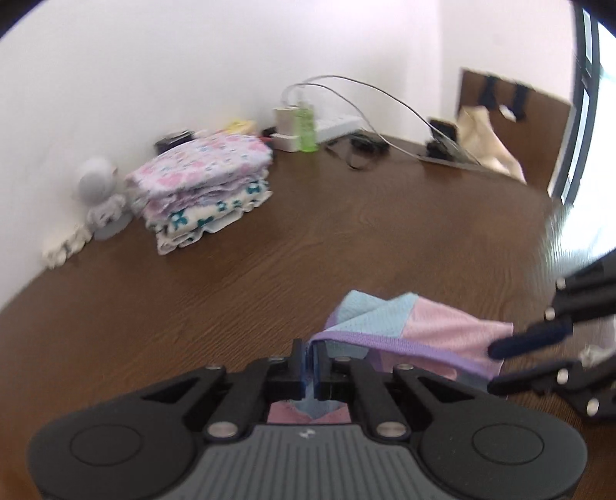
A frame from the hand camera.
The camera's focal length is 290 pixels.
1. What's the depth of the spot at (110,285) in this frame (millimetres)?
293 mm.
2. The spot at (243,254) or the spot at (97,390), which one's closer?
The spot at (97,390).
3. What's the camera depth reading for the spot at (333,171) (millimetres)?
418 mm.
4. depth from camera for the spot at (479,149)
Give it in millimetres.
645 mm.
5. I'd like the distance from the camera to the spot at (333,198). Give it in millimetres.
360 mm.
